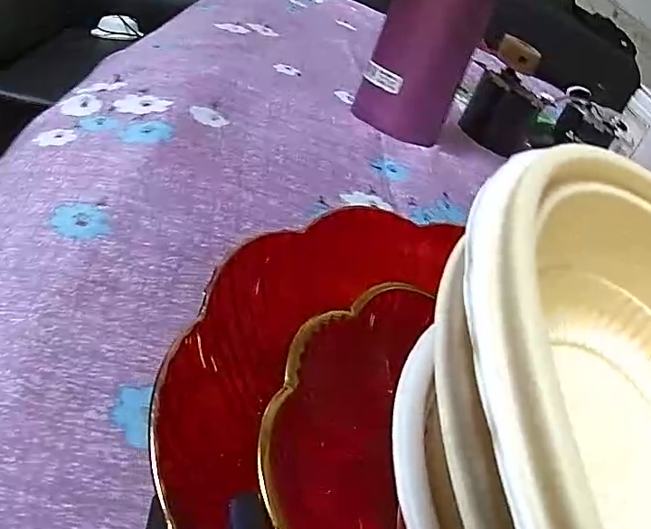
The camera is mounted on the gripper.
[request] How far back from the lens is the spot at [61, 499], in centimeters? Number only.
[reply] 11
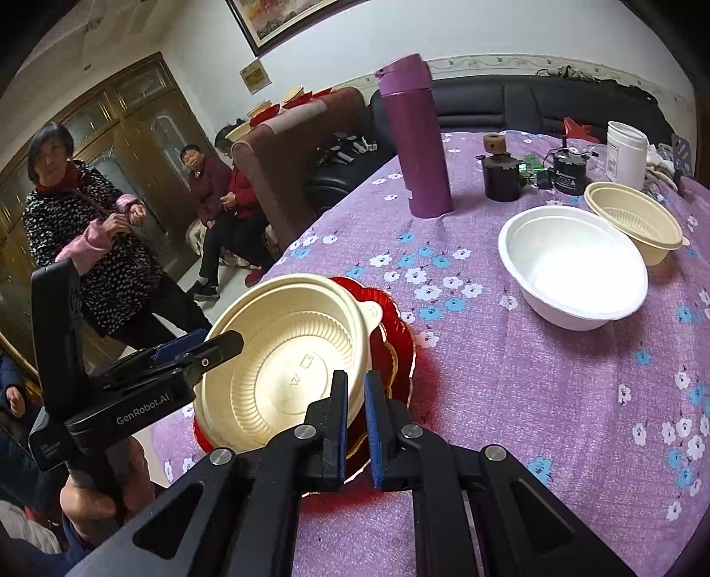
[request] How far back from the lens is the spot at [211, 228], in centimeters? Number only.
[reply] 186
